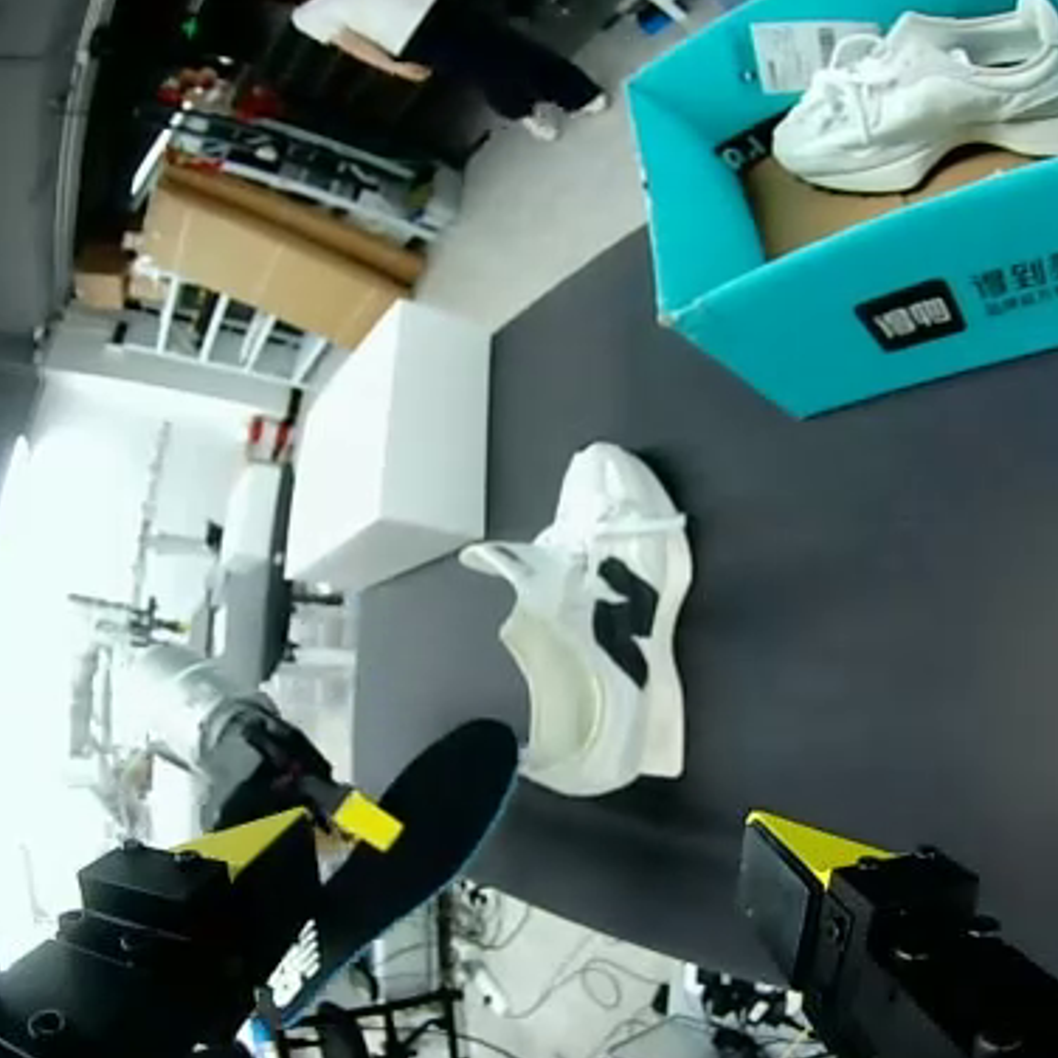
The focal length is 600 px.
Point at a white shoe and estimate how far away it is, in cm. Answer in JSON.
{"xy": [592, 634], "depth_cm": 42.1}
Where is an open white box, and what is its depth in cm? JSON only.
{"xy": [384, 437], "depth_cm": 63.3}
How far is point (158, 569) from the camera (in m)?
3.622
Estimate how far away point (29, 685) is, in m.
3.131
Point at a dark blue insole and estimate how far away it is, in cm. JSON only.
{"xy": [381, 865], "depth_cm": 34.4}
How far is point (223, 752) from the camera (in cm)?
41.8
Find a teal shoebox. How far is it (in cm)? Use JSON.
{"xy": [952, 271], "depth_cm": 20.5}
